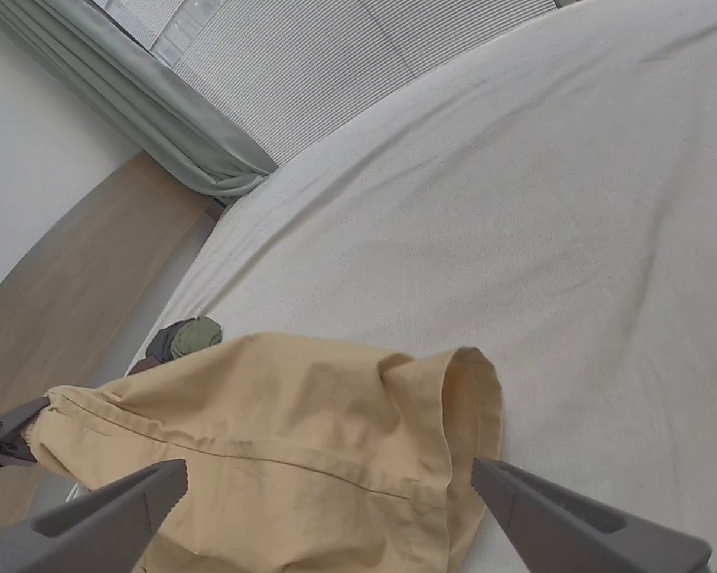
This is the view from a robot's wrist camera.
Input: The surface at <396, 78>: less than 2000 millimetres from camera? (Y/N)
Output: Y
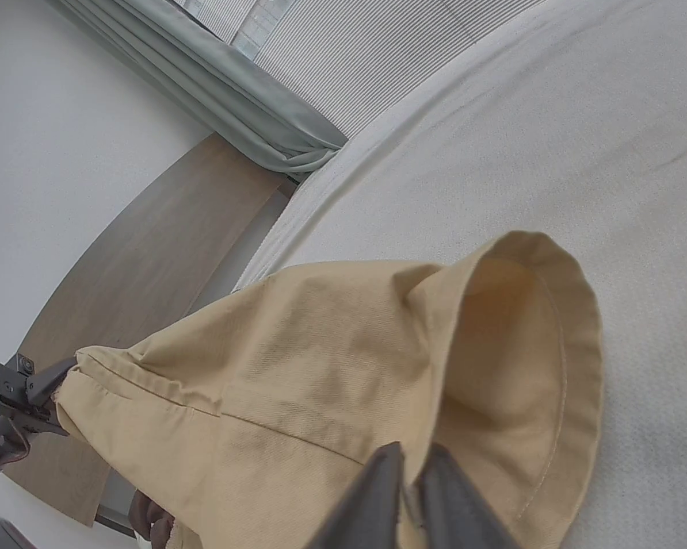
Input: The surface at <302, 310>: less than 210 millimetres from camera? (Y/N)
Output: Y
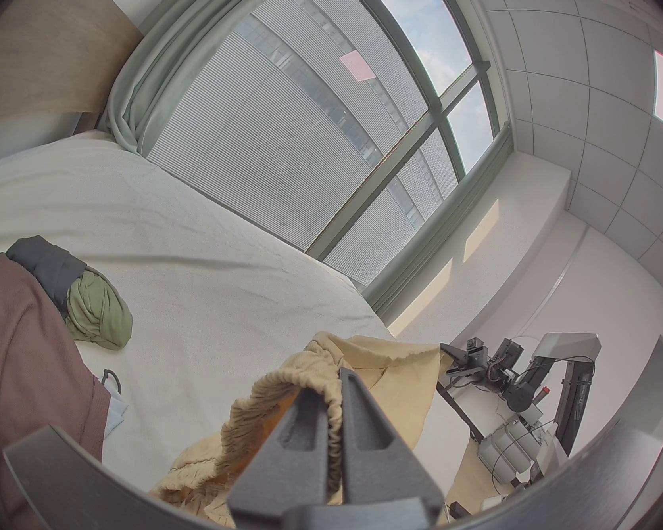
Input: The surface at <443, 234>: less than 1000 millimetres from camera? (Y/N)
Output: N
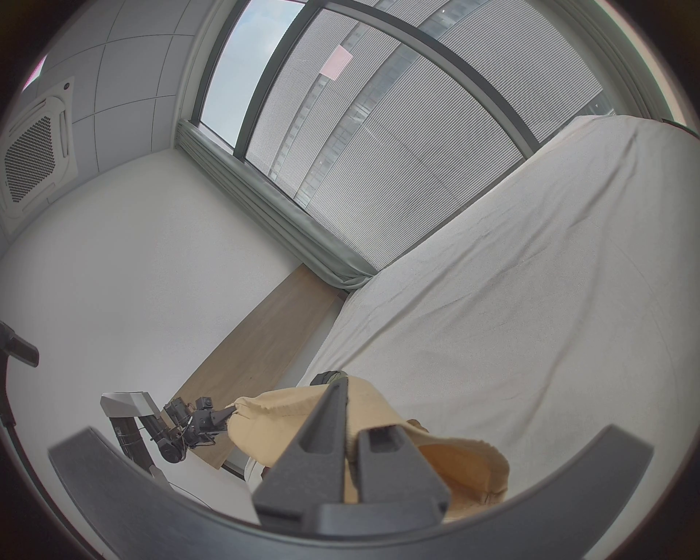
Input: The surface at <520, 217>: less than 900 millimetres from camera? (Y/N)
Output: Y
